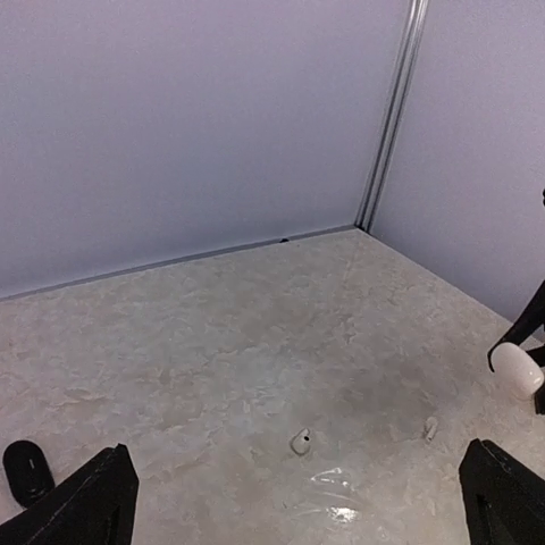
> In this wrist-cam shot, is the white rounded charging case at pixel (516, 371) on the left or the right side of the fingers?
right
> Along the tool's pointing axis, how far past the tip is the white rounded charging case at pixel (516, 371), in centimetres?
9.5 centimetres
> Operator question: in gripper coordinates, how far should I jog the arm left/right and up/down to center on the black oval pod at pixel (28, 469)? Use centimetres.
21.4 centimetres left, 16.5 centimetres down
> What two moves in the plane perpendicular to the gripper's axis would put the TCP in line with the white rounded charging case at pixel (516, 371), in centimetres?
13.0 centimetres right, 5.4 centimetres down
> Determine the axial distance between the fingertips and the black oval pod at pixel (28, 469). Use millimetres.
93 millimetres
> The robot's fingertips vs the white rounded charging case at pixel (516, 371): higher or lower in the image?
lower
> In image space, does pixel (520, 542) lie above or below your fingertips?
below
